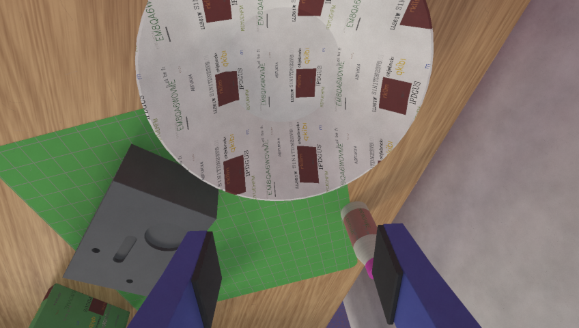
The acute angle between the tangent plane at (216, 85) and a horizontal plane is 40°.
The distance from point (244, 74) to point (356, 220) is 25.0 centimetres.
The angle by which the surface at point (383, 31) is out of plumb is 49°.
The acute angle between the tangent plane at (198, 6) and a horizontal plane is 41°.
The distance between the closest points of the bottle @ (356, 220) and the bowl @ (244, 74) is 10.1 centimetres.
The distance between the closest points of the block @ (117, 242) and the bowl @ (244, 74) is 3.9 centimetres.
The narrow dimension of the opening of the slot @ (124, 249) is 1.2 centimetres.
